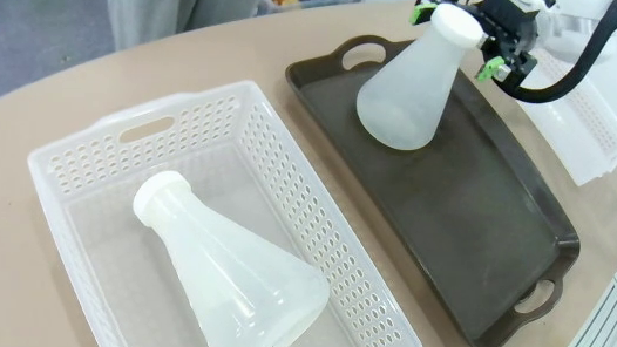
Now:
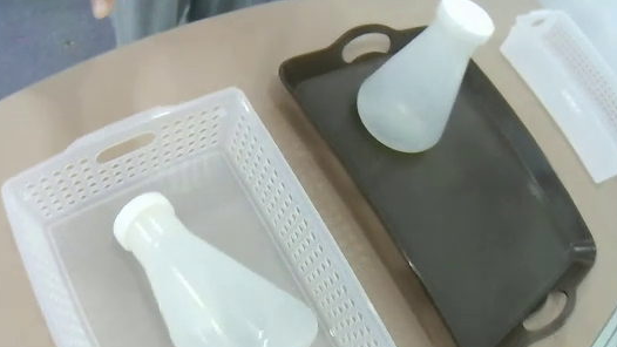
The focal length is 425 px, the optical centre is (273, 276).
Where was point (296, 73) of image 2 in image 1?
[300, 76]
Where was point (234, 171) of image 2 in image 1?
[244, 161]
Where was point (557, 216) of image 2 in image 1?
[542, 212]
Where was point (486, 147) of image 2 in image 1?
[474, 148]
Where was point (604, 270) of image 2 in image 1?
[588, 267]
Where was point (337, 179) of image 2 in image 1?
[338, 172]
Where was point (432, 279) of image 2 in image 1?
[428, 264]
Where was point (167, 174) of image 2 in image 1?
[181, 160]
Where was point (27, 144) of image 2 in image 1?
[46, 130]
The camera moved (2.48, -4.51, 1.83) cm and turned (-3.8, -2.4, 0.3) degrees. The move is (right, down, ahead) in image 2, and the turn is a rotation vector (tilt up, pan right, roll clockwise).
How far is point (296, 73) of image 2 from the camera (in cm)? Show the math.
Match in image 1: (300, 76)
Lens distortion: too large to triangulate
Depth by eye ≈ 42.9 cm
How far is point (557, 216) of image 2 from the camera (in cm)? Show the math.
Match in image 1: (542, 212)
Lens distortion: too large to triangulate
Depth by eye ≈ 46.9 cm
